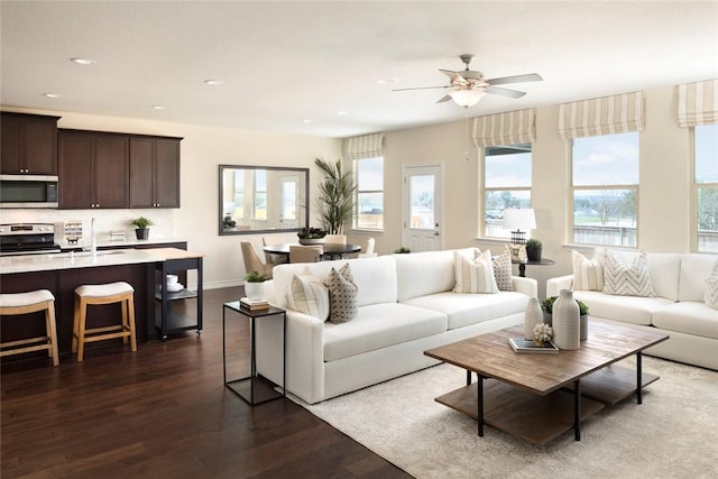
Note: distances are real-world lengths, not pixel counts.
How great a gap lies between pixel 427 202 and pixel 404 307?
12.8 ft

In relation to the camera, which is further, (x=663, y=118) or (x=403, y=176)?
(x=403, y=176)

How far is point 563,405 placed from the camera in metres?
3.11

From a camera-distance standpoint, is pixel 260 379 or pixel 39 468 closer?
pixel 39 468

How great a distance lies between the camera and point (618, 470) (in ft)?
8.32

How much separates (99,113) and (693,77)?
715 centimetres

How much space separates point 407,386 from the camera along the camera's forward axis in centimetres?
369

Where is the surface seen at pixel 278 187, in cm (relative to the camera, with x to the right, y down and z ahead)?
(-143, -92, 870)

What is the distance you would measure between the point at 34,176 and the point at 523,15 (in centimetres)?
581

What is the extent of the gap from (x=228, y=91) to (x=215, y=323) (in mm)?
2620

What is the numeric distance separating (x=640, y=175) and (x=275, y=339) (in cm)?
446

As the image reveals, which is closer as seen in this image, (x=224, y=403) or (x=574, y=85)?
(x=224, y=403)

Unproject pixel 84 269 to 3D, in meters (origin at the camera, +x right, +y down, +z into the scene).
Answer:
(-2.57, 0.28, 4.59)

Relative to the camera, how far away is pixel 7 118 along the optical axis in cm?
574

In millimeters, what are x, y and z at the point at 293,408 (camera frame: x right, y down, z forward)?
(-444, 1146, 3312)

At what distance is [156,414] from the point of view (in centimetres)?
323

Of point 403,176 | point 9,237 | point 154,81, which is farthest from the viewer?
point 403,176

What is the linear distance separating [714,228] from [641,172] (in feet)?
3.03

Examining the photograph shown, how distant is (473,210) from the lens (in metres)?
7.21

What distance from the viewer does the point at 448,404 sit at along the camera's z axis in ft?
10.3

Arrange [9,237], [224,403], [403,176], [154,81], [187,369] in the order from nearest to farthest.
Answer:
[224,403]
[187,369]
[154,81]
[9,237]
[403,176]

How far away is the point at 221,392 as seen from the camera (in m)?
3.62

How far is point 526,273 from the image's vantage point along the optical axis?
6.68 metres
